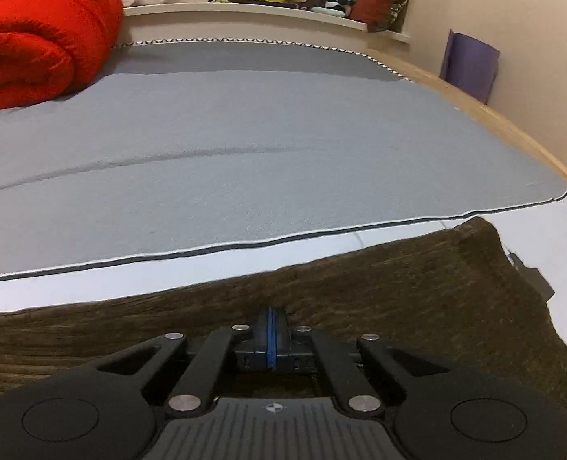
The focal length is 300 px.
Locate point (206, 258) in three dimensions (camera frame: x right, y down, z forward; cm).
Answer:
(-4.9, 1.8, 19.1)

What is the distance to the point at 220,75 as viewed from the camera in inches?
20.46

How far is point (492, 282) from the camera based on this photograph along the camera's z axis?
0.187 metres

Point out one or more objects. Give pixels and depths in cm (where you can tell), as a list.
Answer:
- pants [359, 280]: 17.0 cm
- folded red blanket [21, 51]
- grey bedspread [237, 153]: 29.6 cm

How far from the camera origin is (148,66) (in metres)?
0.560

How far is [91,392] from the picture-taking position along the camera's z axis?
51 mm

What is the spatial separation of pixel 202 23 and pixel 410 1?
30.78 inches

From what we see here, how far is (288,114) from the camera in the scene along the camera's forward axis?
394mm

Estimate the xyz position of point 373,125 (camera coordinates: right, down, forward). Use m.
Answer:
(0.131, -0.153, 0.413)

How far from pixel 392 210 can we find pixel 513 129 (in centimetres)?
51.8

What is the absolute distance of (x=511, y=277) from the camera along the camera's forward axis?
0.626ft

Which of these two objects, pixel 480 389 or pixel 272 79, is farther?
pixel 272 79

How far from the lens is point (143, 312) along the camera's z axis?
12.2 centimetres

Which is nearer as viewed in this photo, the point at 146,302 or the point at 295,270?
the point at 146,302

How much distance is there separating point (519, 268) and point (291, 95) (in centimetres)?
40.6

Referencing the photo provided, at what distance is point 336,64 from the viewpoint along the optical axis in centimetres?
74.1

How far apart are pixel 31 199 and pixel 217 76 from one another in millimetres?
413
